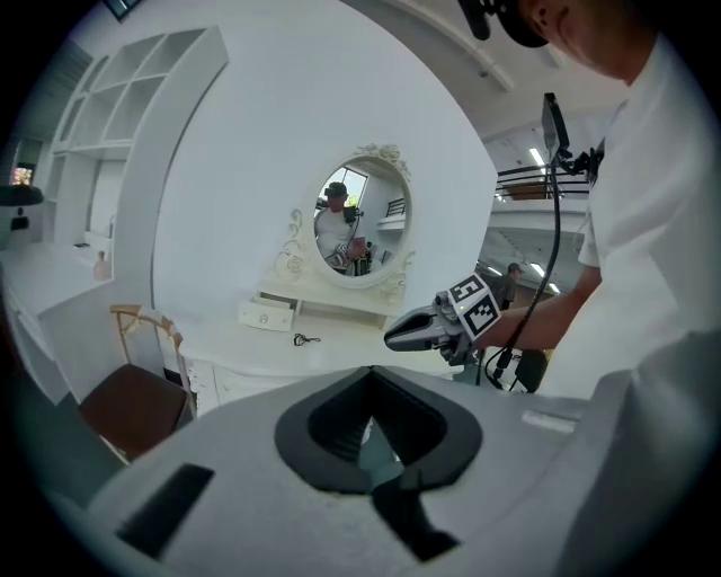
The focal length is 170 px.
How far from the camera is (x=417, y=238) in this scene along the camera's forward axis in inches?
37.55

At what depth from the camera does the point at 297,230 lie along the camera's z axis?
2.286 ft

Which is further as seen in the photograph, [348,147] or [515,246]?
[515,246]

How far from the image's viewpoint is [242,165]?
56.9 cm

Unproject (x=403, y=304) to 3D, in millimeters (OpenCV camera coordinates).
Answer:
(248, 106, 1047)

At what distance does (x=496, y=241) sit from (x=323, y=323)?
15.639ft

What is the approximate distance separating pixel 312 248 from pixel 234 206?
41.7 centimetres

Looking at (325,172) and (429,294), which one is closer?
(325,172)

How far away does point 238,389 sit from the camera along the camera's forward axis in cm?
35.0

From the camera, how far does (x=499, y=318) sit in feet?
0.775

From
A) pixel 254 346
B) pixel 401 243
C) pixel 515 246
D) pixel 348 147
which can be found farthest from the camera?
pixel 515 246

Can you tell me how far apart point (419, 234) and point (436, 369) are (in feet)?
2.386

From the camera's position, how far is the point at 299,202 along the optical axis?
0.695 meters

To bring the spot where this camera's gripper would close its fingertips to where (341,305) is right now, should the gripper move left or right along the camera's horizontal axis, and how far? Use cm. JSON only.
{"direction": "left", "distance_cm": 11.5}

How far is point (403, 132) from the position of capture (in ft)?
2.422

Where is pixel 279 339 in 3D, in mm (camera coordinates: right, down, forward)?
(-272, 168, 503)

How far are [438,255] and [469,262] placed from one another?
0.362m

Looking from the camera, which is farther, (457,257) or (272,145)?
(457,257)

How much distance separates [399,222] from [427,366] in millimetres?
757

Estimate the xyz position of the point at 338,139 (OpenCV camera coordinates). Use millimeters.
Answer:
(-125, -718, 660)

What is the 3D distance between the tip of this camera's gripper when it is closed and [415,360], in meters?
0.640

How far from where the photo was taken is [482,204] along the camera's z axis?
3.628ft

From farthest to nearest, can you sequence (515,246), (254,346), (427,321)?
(515,246) → (254,346) → (427,321)

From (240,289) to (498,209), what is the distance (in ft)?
14.652

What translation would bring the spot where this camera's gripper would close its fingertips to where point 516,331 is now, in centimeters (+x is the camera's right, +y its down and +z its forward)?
(26.3, 2.5, 12.8)

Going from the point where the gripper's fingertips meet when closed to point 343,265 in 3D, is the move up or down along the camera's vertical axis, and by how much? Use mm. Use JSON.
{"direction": "up", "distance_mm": 168}

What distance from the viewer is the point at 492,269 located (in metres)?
3.878
